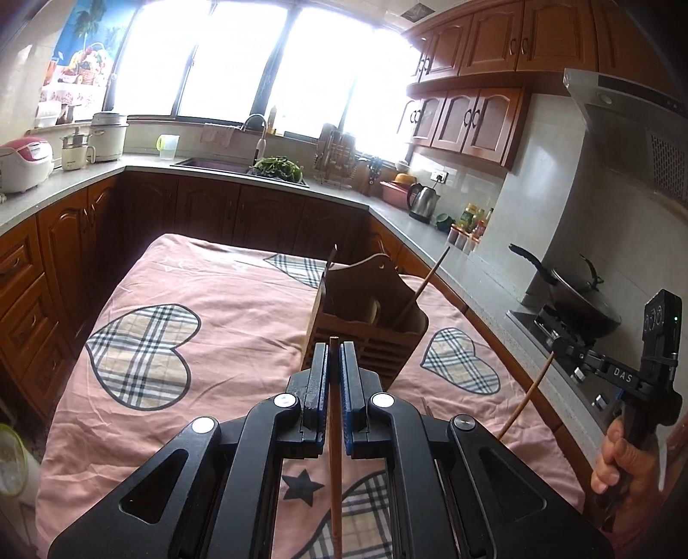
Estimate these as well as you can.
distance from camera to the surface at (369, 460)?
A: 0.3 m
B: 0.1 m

A

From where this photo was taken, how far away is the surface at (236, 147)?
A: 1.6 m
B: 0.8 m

A

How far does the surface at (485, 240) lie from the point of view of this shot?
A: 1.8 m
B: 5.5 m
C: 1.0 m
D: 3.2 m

C

